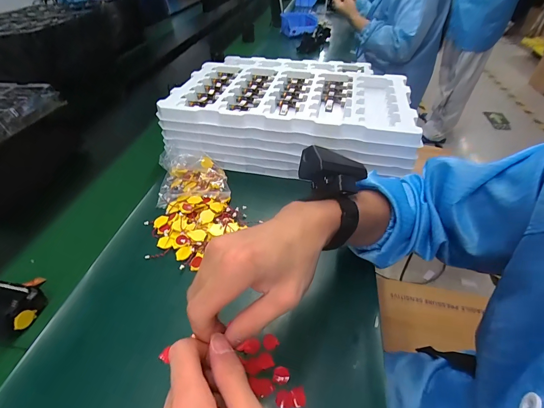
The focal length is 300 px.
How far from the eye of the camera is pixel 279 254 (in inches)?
8.48

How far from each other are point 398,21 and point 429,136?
1.181 m

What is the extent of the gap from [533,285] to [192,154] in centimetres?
49.5

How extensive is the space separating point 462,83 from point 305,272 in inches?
66.73

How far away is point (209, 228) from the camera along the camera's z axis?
1.368 ft

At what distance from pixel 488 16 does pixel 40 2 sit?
2.198m

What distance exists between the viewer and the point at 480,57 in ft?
4.580

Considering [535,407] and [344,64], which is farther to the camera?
[344,64]

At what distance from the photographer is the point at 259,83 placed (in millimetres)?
606

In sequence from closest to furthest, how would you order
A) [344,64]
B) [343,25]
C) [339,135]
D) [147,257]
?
1. [147,257]
2. [339,135]
3. [344,64]
4. [343,25]

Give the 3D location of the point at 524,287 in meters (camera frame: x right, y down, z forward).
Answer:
(0.214, 0.071, 0.250)

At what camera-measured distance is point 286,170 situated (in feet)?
1.687

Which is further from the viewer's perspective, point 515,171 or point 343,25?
point 343,25

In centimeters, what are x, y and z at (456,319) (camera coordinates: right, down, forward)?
(49.3, 31.1, 78.9)

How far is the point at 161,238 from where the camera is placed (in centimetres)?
41.2

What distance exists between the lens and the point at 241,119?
47.6cm

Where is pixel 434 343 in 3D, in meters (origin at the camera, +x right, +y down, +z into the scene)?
(0.393, 0.337, 0.714)

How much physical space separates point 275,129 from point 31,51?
83.9cm

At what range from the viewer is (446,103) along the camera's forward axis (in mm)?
1584

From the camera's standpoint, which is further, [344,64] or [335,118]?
[344,64]

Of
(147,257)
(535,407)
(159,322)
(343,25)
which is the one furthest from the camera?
(343,25)

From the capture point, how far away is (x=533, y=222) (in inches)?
9.54

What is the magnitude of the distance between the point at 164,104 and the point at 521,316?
1.768 ft
